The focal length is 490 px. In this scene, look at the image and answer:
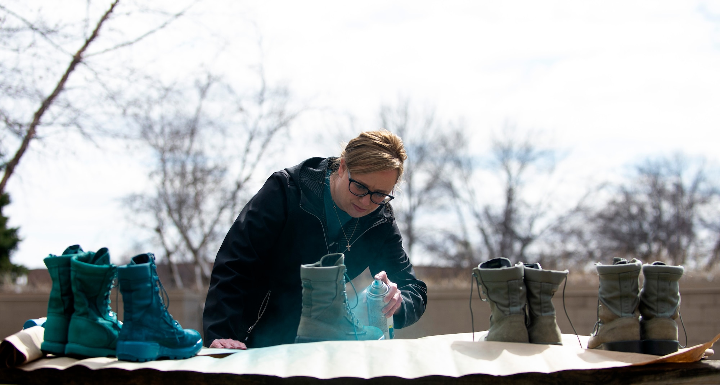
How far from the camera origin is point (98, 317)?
1632 millimetres

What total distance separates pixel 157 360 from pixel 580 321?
865 centimetres

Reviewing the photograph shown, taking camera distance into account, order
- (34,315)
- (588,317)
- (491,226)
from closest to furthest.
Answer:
1. (588,317)
2. (34,315)
3. (491,226)

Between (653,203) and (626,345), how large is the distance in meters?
25.0

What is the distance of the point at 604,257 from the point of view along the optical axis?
21469 millimetres

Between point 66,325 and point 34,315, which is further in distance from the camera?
point 34,315

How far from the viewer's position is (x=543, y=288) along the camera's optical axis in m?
1.77

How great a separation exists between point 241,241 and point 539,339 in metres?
1.25

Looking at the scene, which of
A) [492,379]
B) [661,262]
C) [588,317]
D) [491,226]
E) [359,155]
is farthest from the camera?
[491,226]

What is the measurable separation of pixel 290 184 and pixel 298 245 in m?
0.29

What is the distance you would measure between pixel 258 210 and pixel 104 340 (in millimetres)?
808

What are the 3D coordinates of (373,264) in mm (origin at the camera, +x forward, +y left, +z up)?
(2631, -70, -382)

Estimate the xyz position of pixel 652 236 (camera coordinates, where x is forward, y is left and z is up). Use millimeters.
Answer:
(23516, -13948, -2094)

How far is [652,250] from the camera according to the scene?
888 inches

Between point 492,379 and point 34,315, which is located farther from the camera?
point 34,315

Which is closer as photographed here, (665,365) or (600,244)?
(665,365)

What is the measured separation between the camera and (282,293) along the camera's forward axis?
91.7 inches

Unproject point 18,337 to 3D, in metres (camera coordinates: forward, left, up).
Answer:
(1.55, 1.08, -0.46)

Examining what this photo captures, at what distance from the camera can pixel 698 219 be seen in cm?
2277

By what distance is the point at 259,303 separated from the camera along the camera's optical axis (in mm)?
2324

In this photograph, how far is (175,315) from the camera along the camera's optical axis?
10844 mm

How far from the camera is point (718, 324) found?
26.5 ft

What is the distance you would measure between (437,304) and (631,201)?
1670 centimetres
